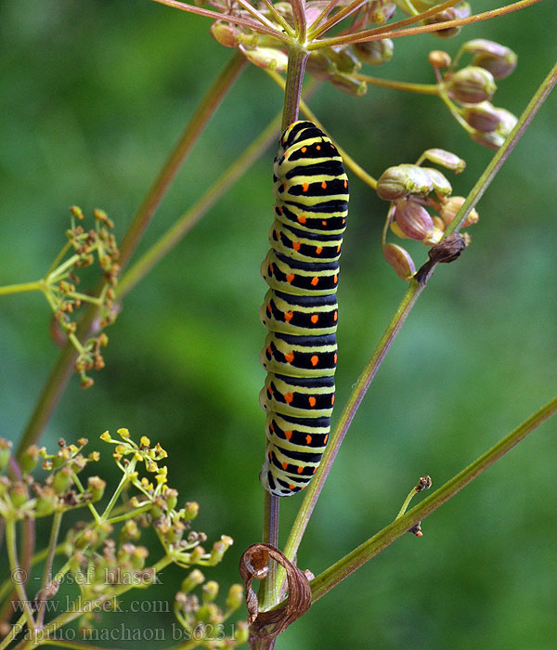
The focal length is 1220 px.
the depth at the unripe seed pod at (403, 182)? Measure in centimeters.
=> Approximately 14.1 cm
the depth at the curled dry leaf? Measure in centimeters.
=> Approximately 13.0 cm
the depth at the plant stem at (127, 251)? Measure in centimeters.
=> Approximately 16.8 cm
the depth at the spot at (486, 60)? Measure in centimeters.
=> Approximately 16.4 cm
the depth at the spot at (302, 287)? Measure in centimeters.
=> Approximately 14.5 cm
